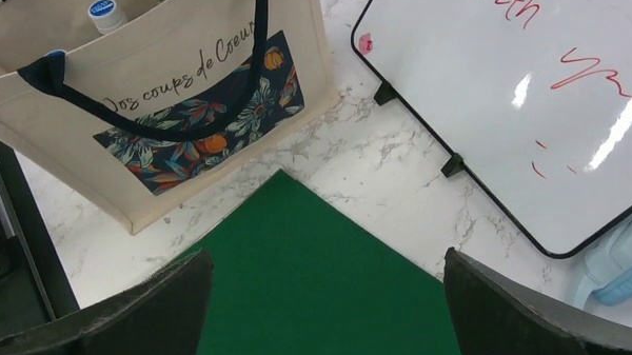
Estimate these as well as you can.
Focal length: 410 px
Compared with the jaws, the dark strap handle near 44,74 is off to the left.
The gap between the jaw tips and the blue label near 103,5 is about 40.8 cm.
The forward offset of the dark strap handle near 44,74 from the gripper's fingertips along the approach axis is 20.0 cm.
